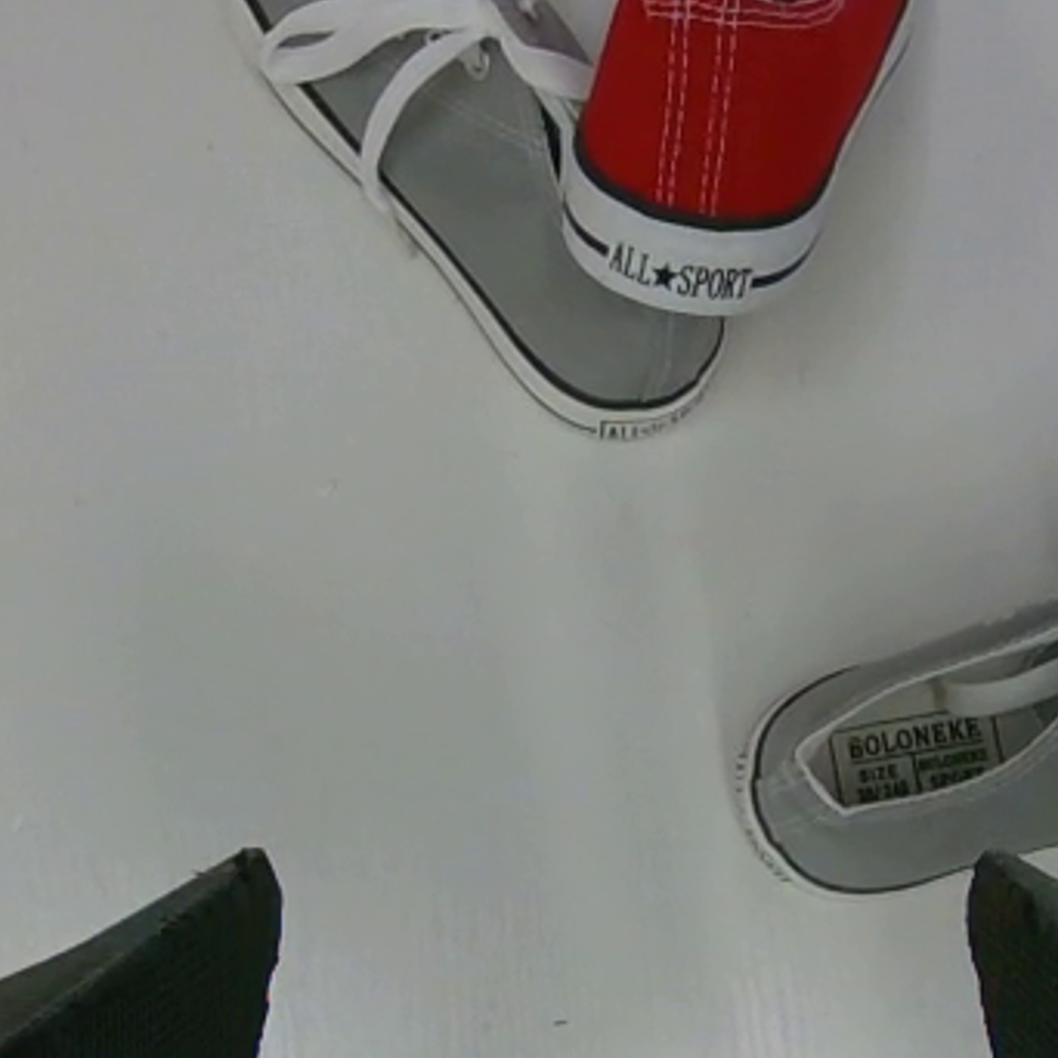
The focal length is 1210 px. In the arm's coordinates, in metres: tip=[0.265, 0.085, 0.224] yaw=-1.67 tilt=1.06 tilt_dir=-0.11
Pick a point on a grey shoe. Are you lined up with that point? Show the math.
Grey shoe: at (477, 156)
Where the gripper would land if lowered vertically: (609, 916)
Offset right in the picture: about -0.037 m
Offset up in the picture: about 0.219 m
Picture right, in the arm's axes = (cos(yaw), sin(yaw)) = (cos(-1.67), sin(-1.67)) = (-0.099, -0.995)
Picture up, in the arm's axes = (-sin(yaw), cos(yaw)) = (0.995, -0.099)
Move = offset right * picture right + offset up * picture up = -0.037 * (-0.099, -0.995) + 0.219 * (0.995, -0.099) = (0.222, 0.015) m
Goal = tip + move = (0.265, 0.085) + (0.222, 0.015) = (0.487, 0.100) m
Length of the move = sqrt(0.222^2 + 0.015^2) = 0.223 m
Lined up (within 0.02 m)? 0.223 >= 0.02, so no
